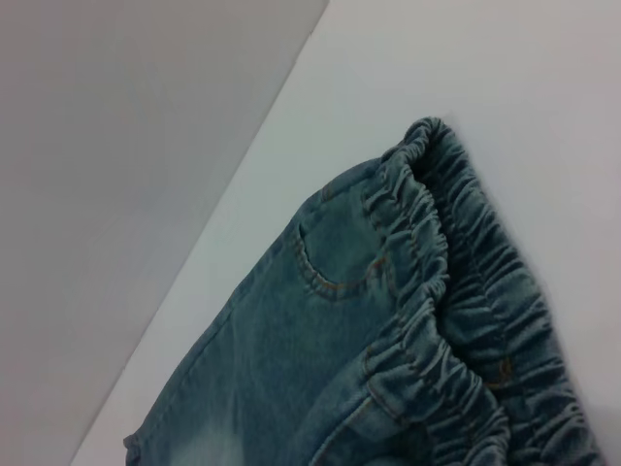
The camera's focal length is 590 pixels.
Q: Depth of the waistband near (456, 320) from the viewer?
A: 22.8 centimetres.
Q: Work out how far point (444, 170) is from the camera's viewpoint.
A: 26.5 centimetres.
